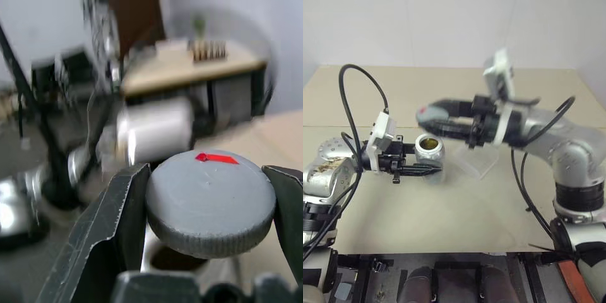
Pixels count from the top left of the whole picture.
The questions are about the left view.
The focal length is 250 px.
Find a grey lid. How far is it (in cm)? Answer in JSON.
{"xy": [209, 199], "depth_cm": 8.6}
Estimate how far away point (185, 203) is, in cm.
8.5
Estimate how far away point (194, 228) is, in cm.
7.5
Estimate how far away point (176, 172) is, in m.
0.097
